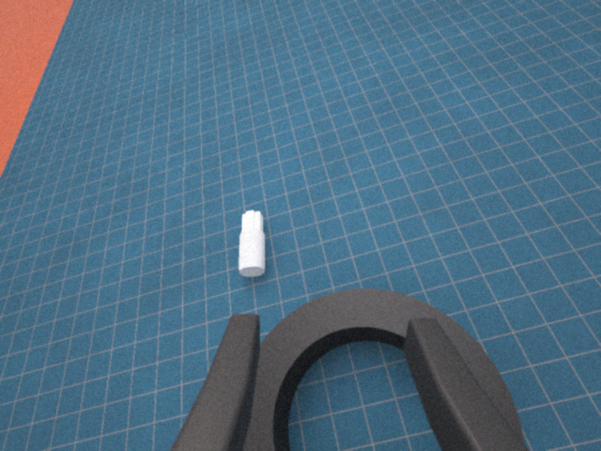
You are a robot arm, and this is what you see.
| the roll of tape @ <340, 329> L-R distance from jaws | Right 1.1cm. |
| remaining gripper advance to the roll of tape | 6.3cm. |
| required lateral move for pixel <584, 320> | Right. |
